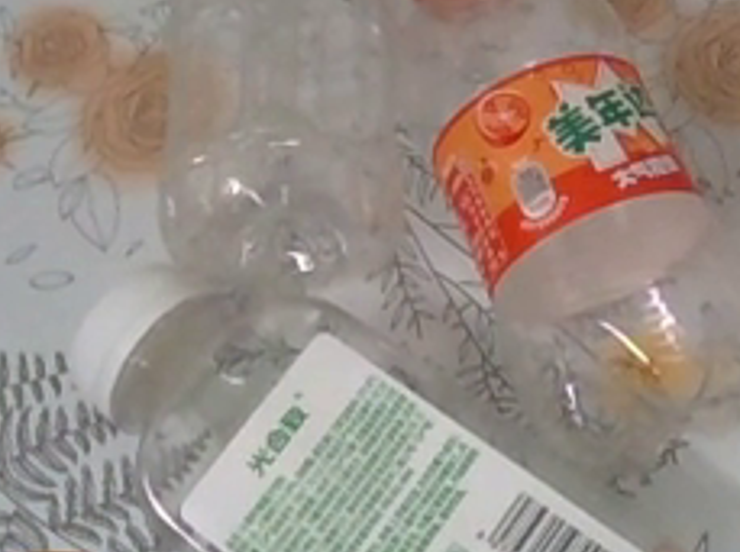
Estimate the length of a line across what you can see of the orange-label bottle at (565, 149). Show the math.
True size: about 5.3 cm
Edge pixels: (454, 204), (651, 108)
Apparent size = sqrt((651 - 454)^2 + (204 - 108)^2) = 219 px
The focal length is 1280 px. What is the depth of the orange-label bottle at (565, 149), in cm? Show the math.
Distance = focal length * true size / apparent size = 1280 * 5.3 / 219 = 31.0 cm
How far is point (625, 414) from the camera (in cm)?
28.7
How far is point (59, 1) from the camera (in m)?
0.40
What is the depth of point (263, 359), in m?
0.30
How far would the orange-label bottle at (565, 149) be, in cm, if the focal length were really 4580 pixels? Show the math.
Distance = focal length * true size / apparent size = 4580 * 5.3 / 219 = 110.8 cm
